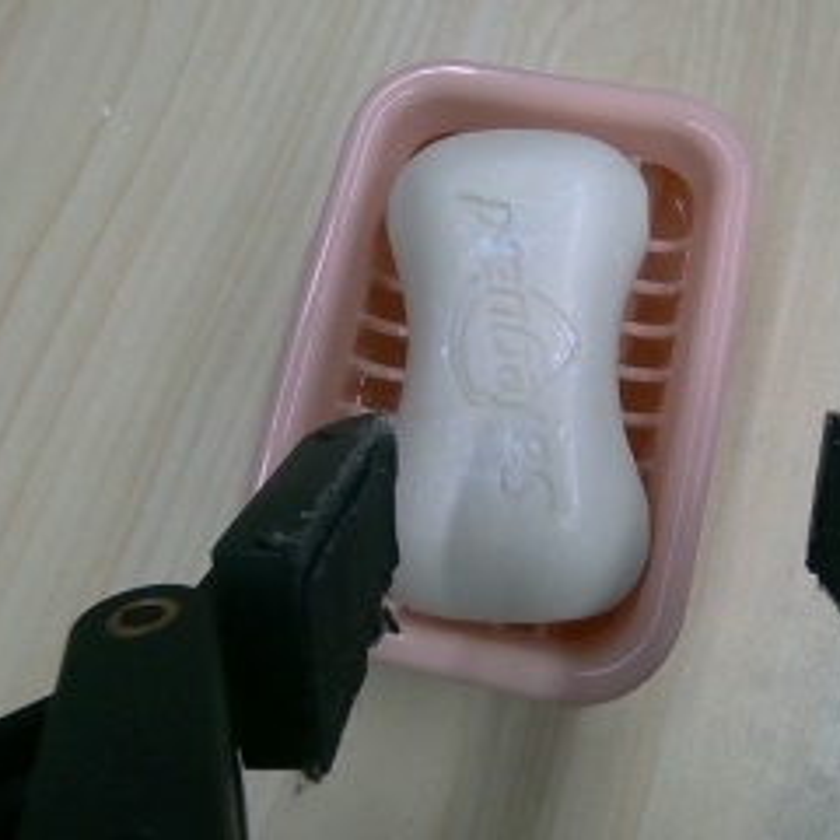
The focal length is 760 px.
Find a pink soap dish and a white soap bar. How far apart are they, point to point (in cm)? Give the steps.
Pink soap dish: pixel (579, 659), depth ≈ 13.6 cm
White soap bar: pixel (516, 201), depth ≈ 13.5 cm
Gap in the image plane ≈ 8.3 cm
Depth gap = 13.6 - 13.5 = 0.1 cm
Distance = sqrt(gap in the image plane^2 + depth gap^2) = sqrt(8.3^2 + 0.1^2) = 8.3 cm
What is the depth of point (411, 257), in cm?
13.8
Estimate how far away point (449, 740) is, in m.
0.16
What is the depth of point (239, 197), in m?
0.19
